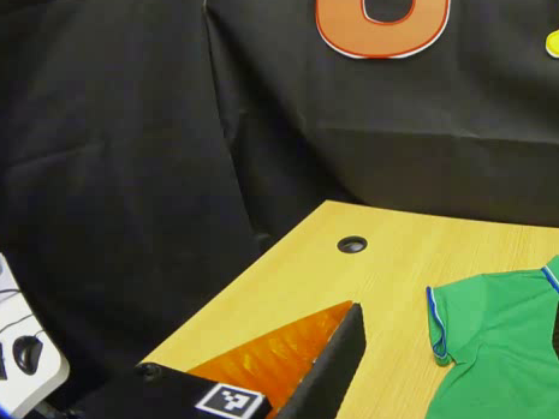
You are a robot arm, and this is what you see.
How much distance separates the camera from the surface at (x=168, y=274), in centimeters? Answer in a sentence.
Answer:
The surface at (x=168, y=274) sits 92.1cm from the camera.
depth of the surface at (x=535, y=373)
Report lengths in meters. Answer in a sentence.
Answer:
The camera is separated from the surface at (x=535, y=373) by 0.329m.
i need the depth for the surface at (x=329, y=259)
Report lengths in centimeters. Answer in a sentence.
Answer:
In this image, the depth of the surface at (x=329, y=259) is roughly 66.2cm.
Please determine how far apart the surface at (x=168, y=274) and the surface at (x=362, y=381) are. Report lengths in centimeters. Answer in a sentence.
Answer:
The 3D distance between the surface at (x=168, y=274) and the surface at (x=362, y=381) comes to 62.3cm.
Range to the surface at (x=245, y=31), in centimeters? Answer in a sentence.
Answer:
The surface at (x=245, y=31) has a depth from the camera of 77.4cm.
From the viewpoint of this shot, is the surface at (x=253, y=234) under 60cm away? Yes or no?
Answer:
No.
